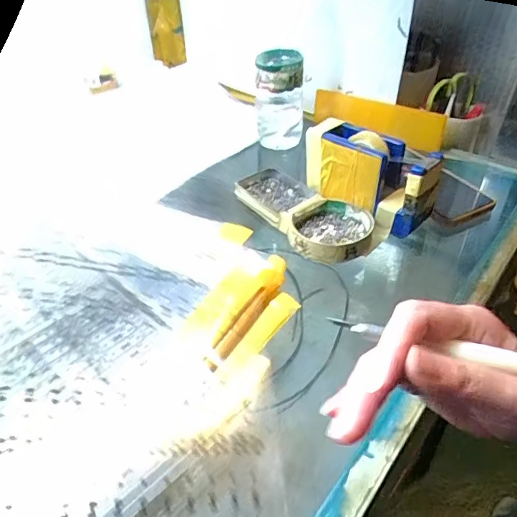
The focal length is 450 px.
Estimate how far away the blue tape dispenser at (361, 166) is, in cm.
49.2
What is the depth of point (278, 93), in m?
0.600
